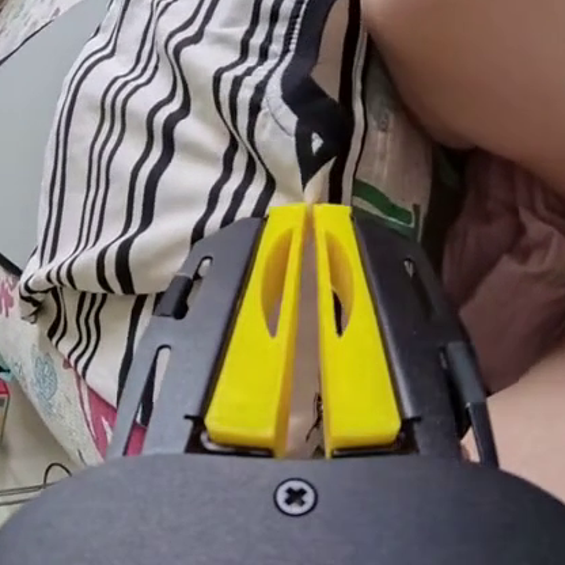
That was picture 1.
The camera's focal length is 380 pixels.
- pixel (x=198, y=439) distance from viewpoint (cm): 7.1
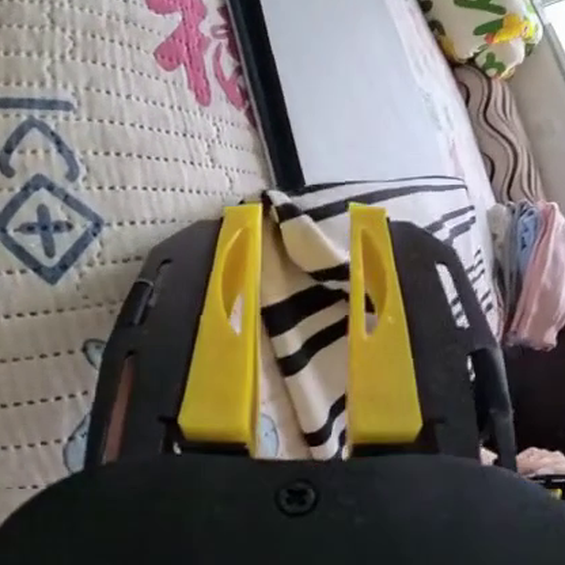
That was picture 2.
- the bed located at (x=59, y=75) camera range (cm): 12.0
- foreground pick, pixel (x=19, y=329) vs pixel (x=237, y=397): pixel (x=237, y=397)
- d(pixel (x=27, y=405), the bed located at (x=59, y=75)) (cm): 11.9
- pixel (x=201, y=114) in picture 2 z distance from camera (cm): 17.4
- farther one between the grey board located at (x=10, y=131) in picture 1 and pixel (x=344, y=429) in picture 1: grey board located at (x=10, y=131) in picture 1
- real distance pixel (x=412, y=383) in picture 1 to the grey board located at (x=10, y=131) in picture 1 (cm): 74.2
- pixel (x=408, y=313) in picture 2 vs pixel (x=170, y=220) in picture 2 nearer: pixel (x=408, y=313) in picture 2
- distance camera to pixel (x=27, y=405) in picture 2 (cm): 10.6
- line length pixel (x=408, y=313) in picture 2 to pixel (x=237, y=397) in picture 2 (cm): 4.2
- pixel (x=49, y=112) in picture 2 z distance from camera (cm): 11.7
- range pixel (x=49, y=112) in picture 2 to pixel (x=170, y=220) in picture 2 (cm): 6.4
